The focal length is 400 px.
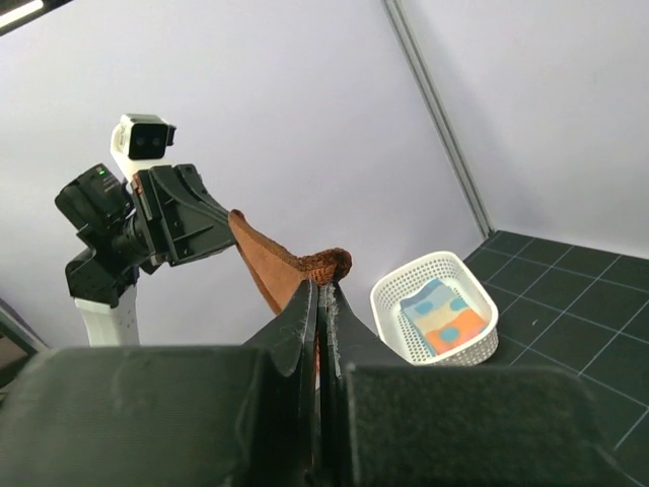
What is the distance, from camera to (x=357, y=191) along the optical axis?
0.990m

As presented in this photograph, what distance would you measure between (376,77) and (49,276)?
830mm

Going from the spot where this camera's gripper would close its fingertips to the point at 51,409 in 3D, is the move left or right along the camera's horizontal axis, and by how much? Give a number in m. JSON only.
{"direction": "left", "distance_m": 0.019}

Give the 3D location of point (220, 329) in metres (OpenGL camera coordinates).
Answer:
(-0.243, -0.198, -0.913)

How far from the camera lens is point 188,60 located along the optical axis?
0.792 m

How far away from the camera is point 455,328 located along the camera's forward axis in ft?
2.846

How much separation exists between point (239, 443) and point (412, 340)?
0.933 m

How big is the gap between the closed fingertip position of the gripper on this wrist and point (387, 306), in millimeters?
906

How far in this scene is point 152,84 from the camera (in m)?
0.777

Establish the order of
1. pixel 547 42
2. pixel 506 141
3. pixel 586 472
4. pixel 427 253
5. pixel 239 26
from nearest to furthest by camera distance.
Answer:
pixel 586 472
pixel 547 42
pixel 239 26
pixel 506 141
pixel 427 253

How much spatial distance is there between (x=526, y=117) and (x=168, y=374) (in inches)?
37.16

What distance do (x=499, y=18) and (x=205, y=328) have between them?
87.5 centimetres

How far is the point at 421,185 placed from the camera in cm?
105.9

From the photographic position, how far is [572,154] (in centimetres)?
79.3

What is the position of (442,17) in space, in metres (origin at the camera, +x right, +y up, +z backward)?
(0.250, 0.484, -0.845)

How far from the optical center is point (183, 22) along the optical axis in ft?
2.550

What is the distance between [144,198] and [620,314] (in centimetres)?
80.1

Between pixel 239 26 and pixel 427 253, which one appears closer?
pixel 239 26

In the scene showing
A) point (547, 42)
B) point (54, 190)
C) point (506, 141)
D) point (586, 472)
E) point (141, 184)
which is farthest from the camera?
point (506, 141)

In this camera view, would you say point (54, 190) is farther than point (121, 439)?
Yes

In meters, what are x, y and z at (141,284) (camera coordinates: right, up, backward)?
(-0.387, -0.087, -0.829)

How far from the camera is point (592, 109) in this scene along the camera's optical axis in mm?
702

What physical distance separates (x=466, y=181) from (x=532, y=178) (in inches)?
7.90

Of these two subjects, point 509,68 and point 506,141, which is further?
point 506,141

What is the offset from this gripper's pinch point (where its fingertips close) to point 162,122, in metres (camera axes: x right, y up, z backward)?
(-0.168, 0.144, -0.263)

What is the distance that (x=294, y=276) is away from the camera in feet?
0.509

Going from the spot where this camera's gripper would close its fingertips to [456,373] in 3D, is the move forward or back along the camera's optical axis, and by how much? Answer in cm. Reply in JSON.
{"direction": "back", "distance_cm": 11.6}
